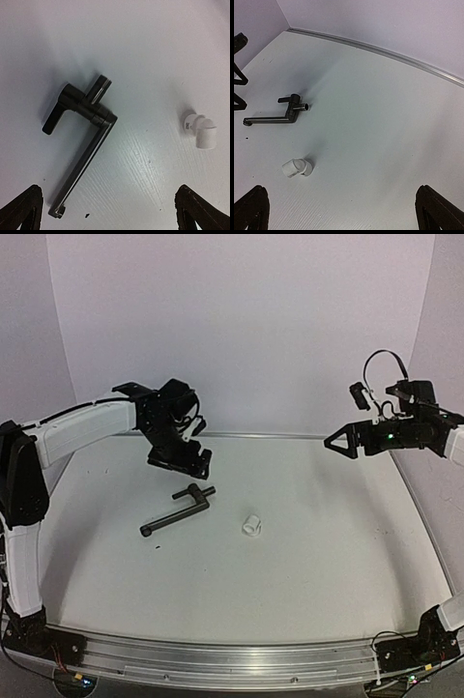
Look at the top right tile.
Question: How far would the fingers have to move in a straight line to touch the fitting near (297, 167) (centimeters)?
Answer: Around 27 centimeters.

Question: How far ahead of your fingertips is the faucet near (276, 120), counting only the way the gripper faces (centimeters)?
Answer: Around 34 centimeters.

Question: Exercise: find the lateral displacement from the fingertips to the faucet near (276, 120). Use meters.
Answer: Left by 0.20 meters.

